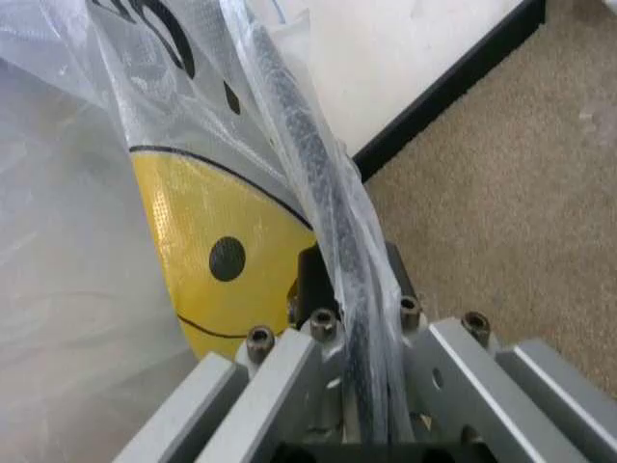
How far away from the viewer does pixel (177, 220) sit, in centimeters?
It's about 12.6cm away.
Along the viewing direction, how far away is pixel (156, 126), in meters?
Close to 0.122m.
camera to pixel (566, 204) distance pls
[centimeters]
It's roughly 39.0cm from the lens.
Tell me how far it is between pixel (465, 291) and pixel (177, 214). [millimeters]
My estimate is 401mm.
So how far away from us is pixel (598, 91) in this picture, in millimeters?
I'd say 406mm.
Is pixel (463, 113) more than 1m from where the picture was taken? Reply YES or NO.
NO
